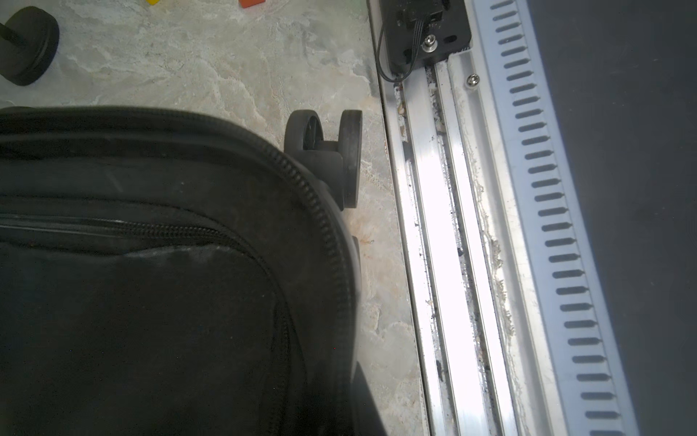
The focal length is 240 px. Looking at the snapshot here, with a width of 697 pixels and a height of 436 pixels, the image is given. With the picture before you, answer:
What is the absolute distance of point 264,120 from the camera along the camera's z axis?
0.261m

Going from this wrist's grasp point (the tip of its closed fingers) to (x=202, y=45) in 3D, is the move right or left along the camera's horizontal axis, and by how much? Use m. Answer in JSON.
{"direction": "left", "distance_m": 0.168}

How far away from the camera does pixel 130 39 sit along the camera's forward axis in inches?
12.87

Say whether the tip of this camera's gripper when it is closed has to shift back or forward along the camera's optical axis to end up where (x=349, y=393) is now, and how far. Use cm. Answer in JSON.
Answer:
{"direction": "back", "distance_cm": 2.2}

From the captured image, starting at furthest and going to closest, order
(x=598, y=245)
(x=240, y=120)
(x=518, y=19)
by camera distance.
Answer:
(x=240, y=120) > (x=518, y=19) > (x=598, y=245)

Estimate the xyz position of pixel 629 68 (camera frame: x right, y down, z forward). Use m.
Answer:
(0.219, -0.111, 0.185)

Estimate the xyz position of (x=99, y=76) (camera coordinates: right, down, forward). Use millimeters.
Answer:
(-328, -190, 332)

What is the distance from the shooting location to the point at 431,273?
201 mm

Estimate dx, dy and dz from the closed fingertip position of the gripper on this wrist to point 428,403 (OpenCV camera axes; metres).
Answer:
(0.068, 0.079, 0.094)

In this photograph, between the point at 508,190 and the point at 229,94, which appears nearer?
the point at 508,190

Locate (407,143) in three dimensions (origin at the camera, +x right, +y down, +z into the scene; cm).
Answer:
(6.1, -6.9, 22.1)

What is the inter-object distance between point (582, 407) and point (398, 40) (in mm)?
301

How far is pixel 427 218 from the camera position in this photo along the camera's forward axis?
0.207 metres

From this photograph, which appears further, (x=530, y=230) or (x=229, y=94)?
(x=229, y=94)

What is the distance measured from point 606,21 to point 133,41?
51.0cm

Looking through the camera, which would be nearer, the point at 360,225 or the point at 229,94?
the point at 360,225

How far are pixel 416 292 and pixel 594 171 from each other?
0.156 metres

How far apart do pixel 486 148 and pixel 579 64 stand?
9.1 cm

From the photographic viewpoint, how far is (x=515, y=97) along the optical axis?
201mm

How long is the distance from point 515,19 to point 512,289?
0.699 ft

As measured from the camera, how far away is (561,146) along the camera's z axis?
0.188 metres

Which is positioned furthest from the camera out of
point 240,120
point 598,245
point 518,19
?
point 240,120

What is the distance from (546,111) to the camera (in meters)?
0.194

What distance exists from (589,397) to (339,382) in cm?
20.0

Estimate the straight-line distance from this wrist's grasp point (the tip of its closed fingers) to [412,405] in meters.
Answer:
0.139

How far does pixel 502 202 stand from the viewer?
19.3 cm

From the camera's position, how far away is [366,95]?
0.782ft
